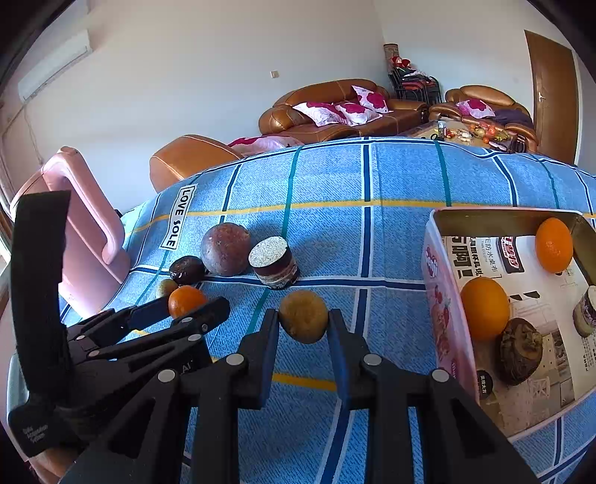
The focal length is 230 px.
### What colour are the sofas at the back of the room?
The sofas are brown.

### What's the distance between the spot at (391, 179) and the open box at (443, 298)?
132 mm.

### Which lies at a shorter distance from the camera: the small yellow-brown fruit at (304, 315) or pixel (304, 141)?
The small yellow-brown fruit at (304, 315).

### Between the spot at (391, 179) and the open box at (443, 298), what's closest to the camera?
The open box.

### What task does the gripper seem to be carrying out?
Sorting items into a box

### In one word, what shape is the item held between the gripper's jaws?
Round

